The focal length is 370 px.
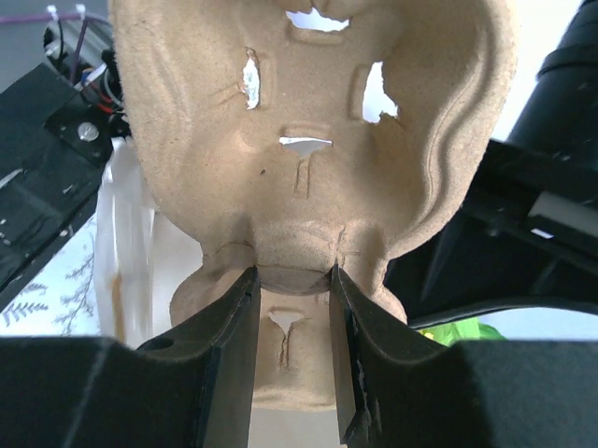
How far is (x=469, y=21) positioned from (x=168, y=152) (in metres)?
0.090

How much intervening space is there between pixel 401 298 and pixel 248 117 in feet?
0.351

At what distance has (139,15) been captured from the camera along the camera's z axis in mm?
89

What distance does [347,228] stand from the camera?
13.7cm

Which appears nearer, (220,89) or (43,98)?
(220,89)

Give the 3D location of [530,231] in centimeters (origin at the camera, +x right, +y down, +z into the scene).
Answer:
(7.9, 0.1, 12.5)

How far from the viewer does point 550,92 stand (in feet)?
0.415

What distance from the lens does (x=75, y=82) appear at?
0.407 meters

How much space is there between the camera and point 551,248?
12.2 centimetres

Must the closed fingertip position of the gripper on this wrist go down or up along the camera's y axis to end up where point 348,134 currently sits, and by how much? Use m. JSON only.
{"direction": "up", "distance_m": 0.055}

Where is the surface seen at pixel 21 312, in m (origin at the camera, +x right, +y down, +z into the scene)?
(-0.264, 0.080, 0.345)

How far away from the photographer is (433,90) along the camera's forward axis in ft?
0.342

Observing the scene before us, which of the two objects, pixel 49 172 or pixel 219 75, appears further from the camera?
pixel 49 172

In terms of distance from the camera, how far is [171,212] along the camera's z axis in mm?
125

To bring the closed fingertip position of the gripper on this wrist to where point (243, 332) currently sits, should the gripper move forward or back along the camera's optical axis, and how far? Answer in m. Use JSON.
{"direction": "back", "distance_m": 0.067}

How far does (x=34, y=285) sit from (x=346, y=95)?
36.9 centimetres

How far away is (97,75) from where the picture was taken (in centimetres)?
41.8

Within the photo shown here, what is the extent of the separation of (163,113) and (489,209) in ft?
0.376

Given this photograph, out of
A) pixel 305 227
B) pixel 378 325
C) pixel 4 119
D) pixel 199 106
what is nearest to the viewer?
pixel 378 325

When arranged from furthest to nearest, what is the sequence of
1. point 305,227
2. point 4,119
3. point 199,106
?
1. point 4,119
2. point 305,227
3. point 199,106

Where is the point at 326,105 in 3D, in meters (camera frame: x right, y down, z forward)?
(0.010, -0.045, 0.134)

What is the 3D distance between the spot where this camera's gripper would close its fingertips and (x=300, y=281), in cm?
1.3

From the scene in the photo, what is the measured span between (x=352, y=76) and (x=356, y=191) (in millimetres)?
41

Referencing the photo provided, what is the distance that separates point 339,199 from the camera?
137 millimetres

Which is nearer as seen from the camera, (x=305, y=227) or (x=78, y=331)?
(x=305, y=227)

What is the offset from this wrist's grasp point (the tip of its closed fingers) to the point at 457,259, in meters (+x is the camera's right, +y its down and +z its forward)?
(0.068, -0.006, 0.005)

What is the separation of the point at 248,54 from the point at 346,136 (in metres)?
0.046
